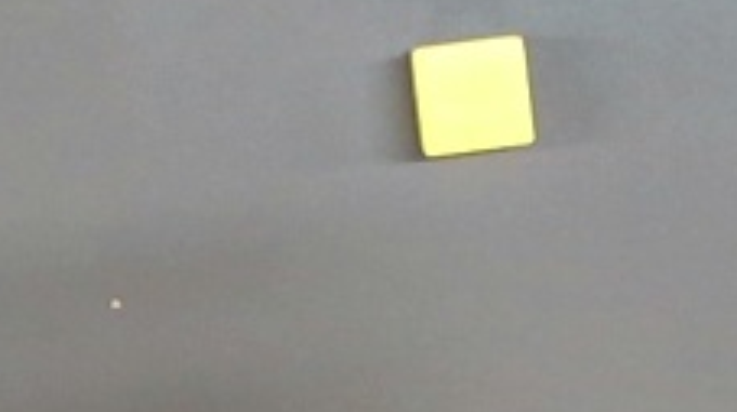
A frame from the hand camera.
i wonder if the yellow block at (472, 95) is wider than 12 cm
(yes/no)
No.
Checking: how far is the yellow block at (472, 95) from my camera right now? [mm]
570 mm.
